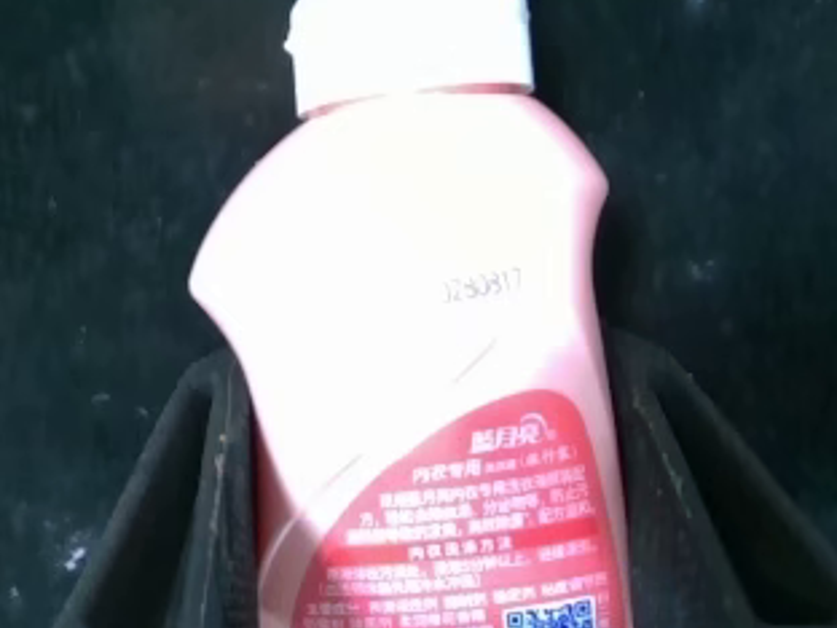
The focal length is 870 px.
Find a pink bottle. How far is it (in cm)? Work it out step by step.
Location: (390, 277)
Endpoints: (256, 407), (603, 376)
Apparent size = √((603 − 256)² + (407 − 376)²) = 348 px
Physical size ≈ 4.1 cm
Depth = focal length × physical size ÷ apparent size = 870 × 4.1 ÷ 348 = 10.2 cm
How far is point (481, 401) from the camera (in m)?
0.10
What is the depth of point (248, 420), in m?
0.10
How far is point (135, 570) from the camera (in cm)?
8.6
